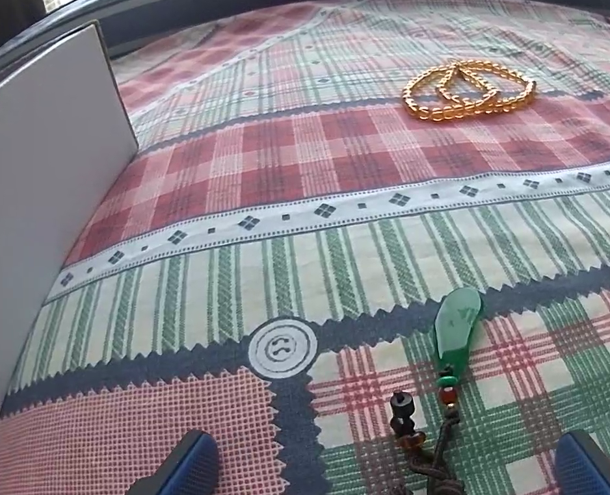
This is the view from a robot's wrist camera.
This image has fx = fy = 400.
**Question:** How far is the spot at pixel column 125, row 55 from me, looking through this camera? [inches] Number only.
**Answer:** 18.9

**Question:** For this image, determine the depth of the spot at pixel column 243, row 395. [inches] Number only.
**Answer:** 4.7

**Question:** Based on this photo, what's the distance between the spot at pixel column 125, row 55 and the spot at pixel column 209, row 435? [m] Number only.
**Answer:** 0.549

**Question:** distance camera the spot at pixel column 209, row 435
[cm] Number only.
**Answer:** 10.4

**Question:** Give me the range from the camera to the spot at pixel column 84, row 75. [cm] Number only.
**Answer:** 19.5

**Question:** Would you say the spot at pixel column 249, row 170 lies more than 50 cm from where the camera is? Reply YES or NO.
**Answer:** NO.

